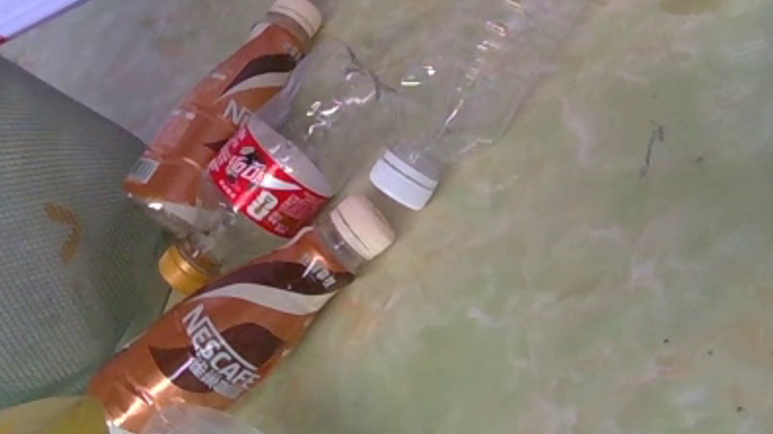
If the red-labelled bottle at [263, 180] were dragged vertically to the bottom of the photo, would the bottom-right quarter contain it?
No.

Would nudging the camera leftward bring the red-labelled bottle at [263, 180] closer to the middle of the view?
Yes.

